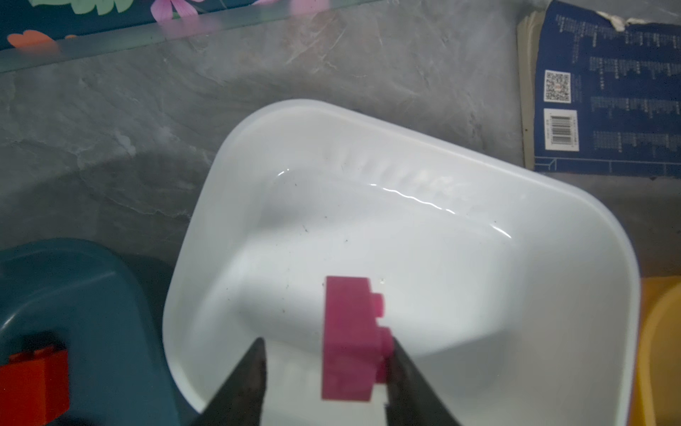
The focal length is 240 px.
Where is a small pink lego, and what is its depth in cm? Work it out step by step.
Position in the image: (358, 343)
Opposite edges: (323, 337), (392, 340)
Apparent size = sqrt((392 - 323)^2 + (340 - 337)^2) = 69 px
True size: about 2.2 cm
Distance = focal length * true size / apparent size = 240 * 2.2 / 69 = 7.7 cm
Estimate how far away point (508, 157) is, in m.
0.209
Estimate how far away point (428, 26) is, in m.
0.221
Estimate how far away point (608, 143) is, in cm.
20.8
